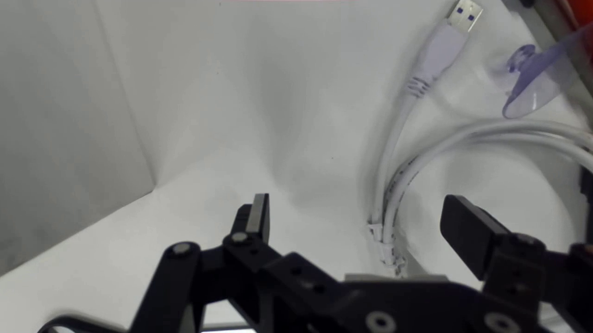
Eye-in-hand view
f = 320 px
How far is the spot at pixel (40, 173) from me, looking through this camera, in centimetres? About 10.4 cm
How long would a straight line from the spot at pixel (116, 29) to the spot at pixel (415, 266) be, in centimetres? About 20.4 cm
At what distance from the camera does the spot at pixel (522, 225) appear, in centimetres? About 16.9 cm
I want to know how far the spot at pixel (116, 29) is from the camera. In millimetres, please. About 162 mm
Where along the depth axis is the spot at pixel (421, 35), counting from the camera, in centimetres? About 15.3 cm
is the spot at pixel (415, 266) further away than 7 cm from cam Yes
